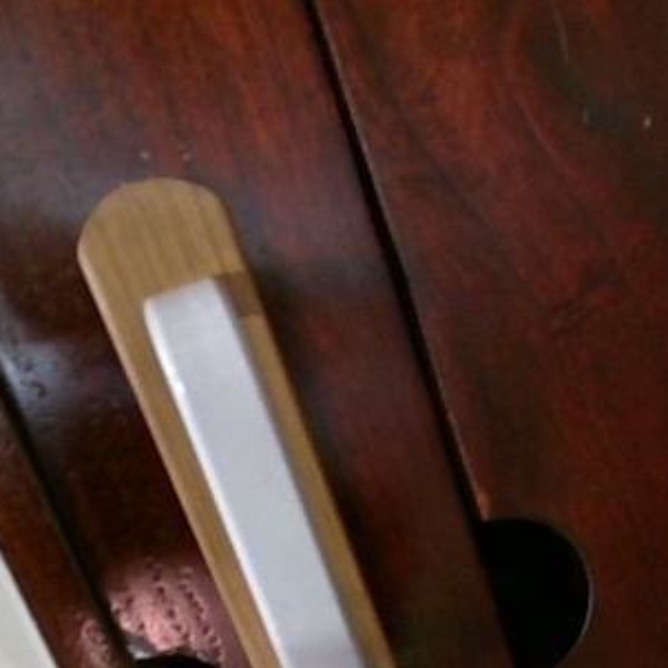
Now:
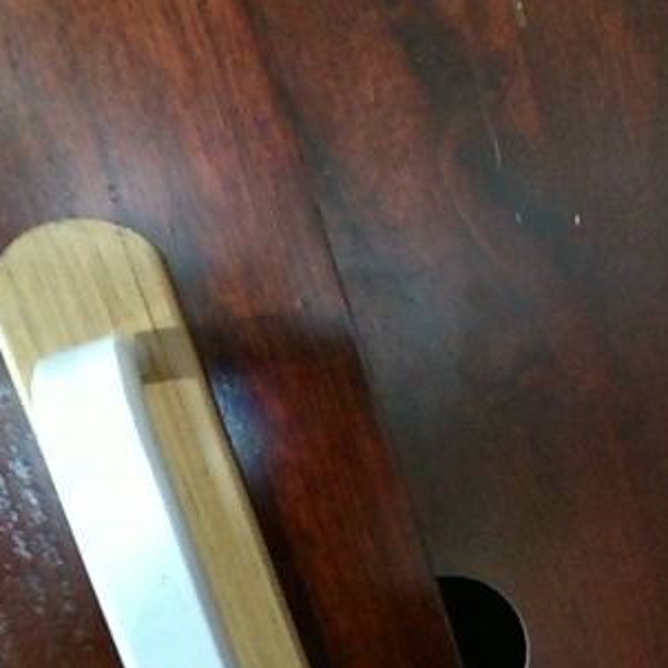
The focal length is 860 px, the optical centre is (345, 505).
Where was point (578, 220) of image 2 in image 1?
[648, 121]
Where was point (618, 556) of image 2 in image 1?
out of view
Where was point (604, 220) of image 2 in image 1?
out of view
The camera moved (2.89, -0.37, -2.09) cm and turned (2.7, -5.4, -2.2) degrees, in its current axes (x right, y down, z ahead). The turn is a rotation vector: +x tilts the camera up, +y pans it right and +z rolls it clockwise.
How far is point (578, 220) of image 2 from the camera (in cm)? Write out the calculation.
In image 1: (648, 121)
Lens distortion: small
Without the rotation = (648, 121) rotated by (-2.7, 5.4, 2.2) degrees = (750, 168)
Disparity in x = 750 − 578 = 172 px
Pixels from centre = 750 − 345 = 405 px
Depth = (focal length × move right − pixels from centre × move ahead) ÷ disparity = (860 × 2.89 − 405 × (-2.09)) ÷ 172 = (2485.4 − (-846.45)) ÷ 172 = 3331.85 ÷ 172 = 19.4 cm
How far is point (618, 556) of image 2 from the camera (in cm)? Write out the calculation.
In image 1: out of view, so can't triangulate
Depth ≈ 20.9 cm
